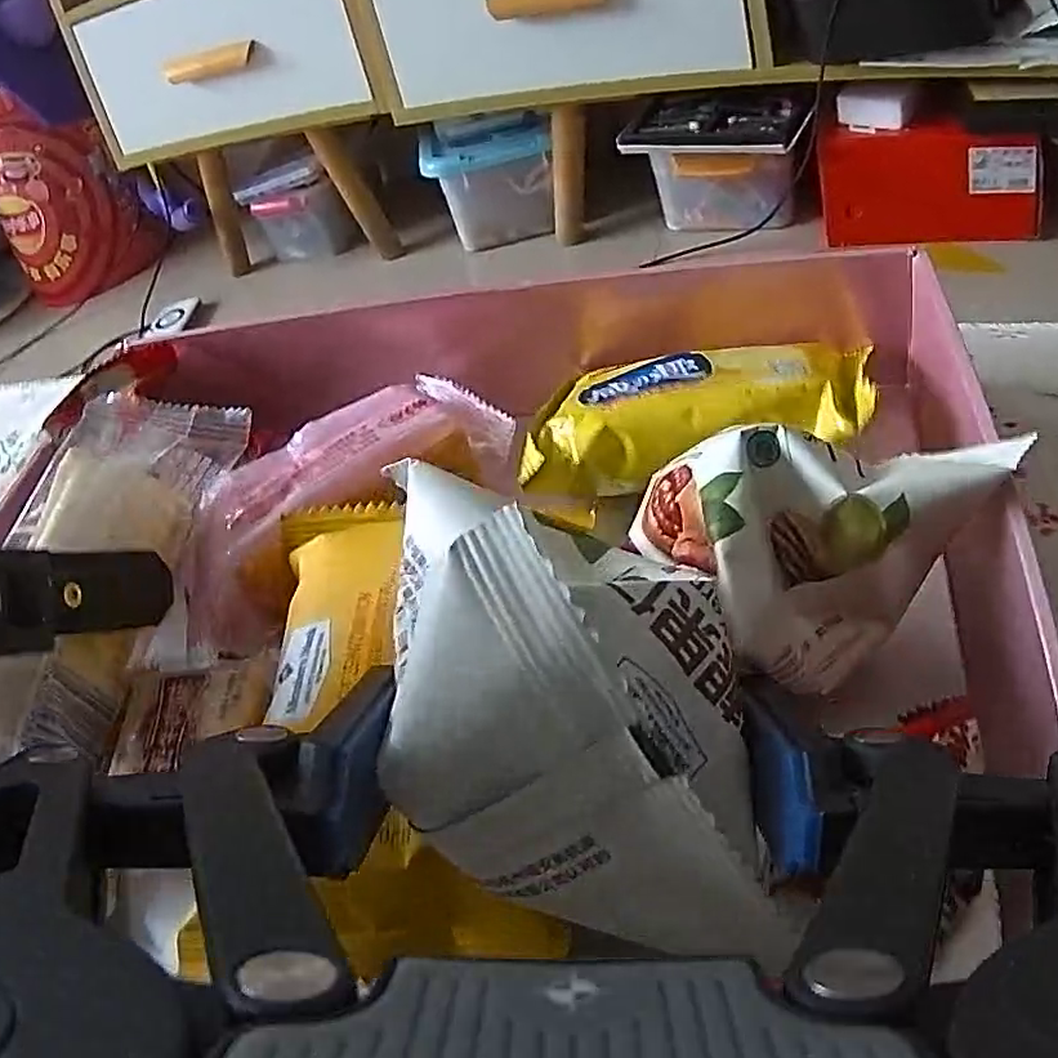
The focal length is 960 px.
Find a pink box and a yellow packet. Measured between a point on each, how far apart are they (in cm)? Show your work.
Pink box: pixel (508, 344), depth ≈ 27.4 cm
Yellow packet: pixel (623, 425), depth ≈ 23.4 cm
Offset in the image plane ≈ 4.0 cm
Depth offset = 27.4 - 23.4 = 4.0 cm
Distance = sqrt(offset in the image plane^2 + depth offset^2) = sqrt(4.0^2 + 4.0^2) = 5.7 cm
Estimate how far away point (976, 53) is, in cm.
75.8
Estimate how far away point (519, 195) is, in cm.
104.2
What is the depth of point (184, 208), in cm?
110.6
